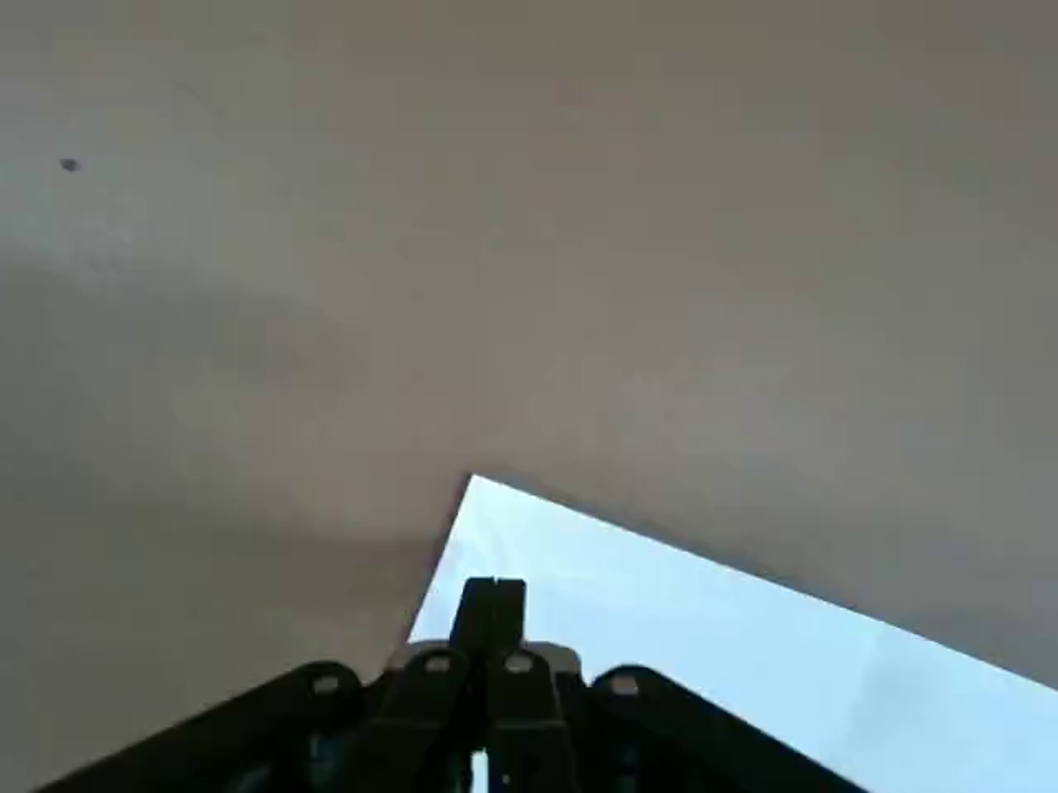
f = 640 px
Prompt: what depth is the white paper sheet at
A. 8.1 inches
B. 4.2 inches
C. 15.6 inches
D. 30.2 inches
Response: A. 8.1 inches

